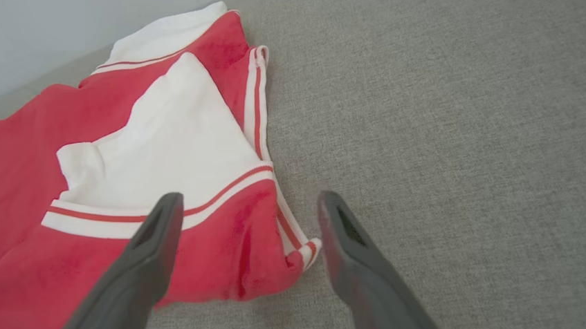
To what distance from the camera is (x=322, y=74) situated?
21.0 cm

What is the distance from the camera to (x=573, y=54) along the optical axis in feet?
0.563

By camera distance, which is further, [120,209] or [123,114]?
[123,114]

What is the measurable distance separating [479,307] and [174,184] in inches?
5.84

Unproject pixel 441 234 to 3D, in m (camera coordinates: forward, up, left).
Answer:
(0.146, -0.029, -0.061)

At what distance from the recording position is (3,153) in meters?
0.261

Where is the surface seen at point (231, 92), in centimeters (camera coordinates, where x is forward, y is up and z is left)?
(21.1, 4.5, 3.9)

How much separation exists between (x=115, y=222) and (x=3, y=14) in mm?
495

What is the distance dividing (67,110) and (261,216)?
192 mm

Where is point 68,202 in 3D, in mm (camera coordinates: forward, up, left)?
(187, -22, 132)

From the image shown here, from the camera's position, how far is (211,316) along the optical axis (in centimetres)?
15.6

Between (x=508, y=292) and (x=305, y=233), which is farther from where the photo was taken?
(x=305, y=233)

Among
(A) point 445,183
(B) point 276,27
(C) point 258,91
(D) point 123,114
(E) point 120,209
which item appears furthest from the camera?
(B) point 276,27

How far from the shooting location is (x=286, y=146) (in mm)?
190

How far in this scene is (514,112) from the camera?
0.538 feet

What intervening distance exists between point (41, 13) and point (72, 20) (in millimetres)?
43

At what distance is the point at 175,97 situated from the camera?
203 millimetres

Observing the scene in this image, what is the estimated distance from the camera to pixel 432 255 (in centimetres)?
14.4

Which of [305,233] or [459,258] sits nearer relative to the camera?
[459,258]

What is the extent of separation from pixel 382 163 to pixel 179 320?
12.4cm

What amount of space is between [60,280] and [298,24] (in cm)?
22.2

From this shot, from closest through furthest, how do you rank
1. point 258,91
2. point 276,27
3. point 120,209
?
point 120,209 → point 258,91 → point 276,27

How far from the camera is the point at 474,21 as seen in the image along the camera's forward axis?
0.200 m
